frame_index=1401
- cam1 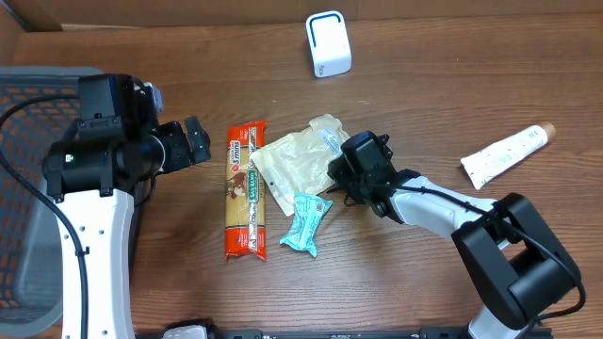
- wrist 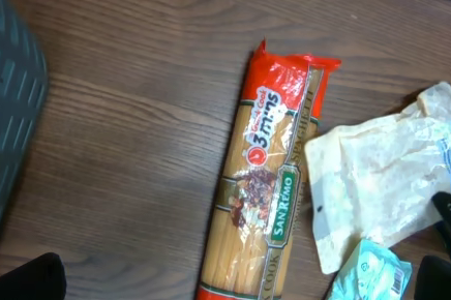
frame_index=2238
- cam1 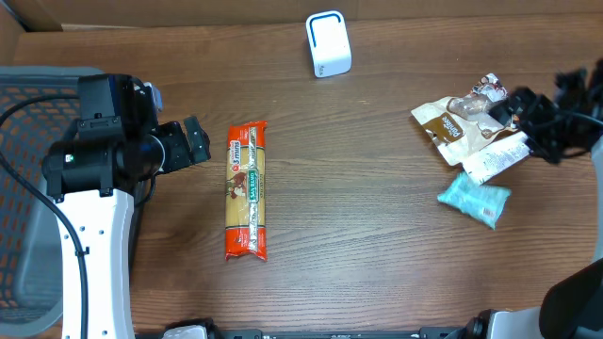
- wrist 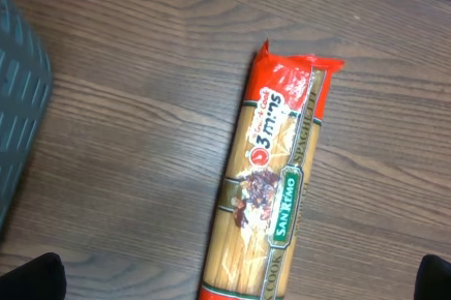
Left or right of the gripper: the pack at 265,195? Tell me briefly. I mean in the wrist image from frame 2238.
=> Looks like right.
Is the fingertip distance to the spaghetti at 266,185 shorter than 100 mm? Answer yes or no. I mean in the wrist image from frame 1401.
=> no
